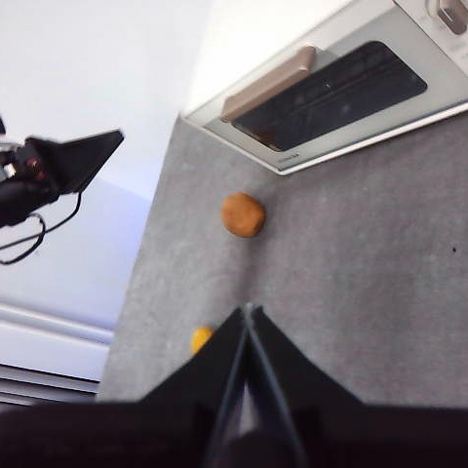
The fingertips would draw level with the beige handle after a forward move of 31.6 cm.
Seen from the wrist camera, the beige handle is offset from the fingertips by 3.9 cm to the right.
